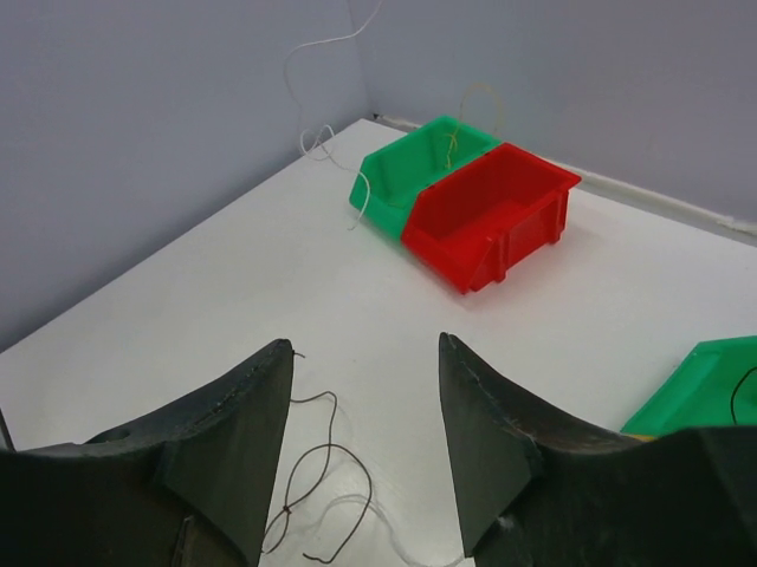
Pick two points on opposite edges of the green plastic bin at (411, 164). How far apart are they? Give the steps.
Real span ≈ 18.1 cm
Opposite edges: (366, 214), (460, 123)
Apparent span = √((460 - 366)² + (214 - 123)²) = 131 px
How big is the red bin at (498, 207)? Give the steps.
Real span ≈ 18.3 cm
Opposite edges: (425, 262), (557, 168)
Apparent span = √((557 - 425)² + (262 - 168)²) = 162 px
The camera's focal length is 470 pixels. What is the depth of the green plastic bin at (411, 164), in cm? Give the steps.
Depth = focal length · real span / apparent span = 470 · 18.1 / 131 = 64.9 cm
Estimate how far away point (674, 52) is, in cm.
48.2
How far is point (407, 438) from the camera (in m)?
0.426
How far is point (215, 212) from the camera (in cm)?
78.1
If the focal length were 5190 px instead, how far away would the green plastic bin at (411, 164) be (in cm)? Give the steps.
Depth = focal length · real span / apparent span = 5190 · 18.1 / 131 = 717.1 cm
